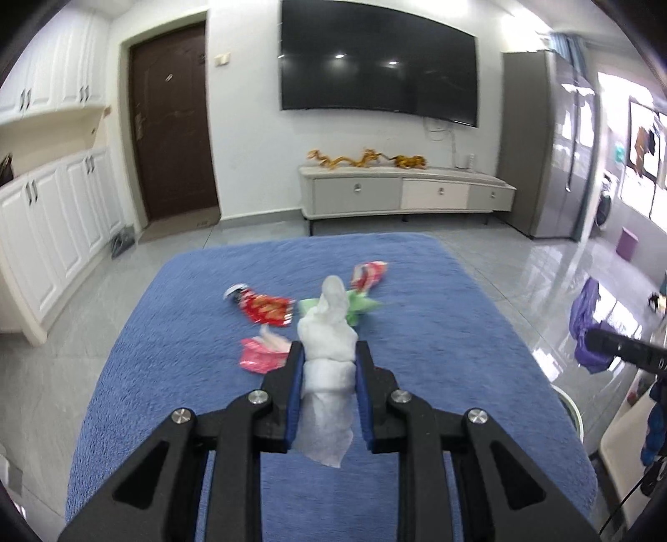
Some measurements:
What's the range from the camera to the blue shaggy rug at <438, 334>? around 30 cm
The red snack wrapper at <267, 307> nearer to the lens than the pink packet at <261, 355>? True or false? false
Find how much deeper pixel <432, 334> is than pixel <268, 442> in this image. around 24 cm
What's the depth to pixel <231, 451>? around 5 cm
Give me the range from the camera to pixel <257, 383>. around 25 cm
Length of the straight line joining the pink packet at <261, 355> and the blue shaggy rug at <438, 334>? around 22 cm
Is pixel <216, 198> out past 500 cm from the camera? True or false? false
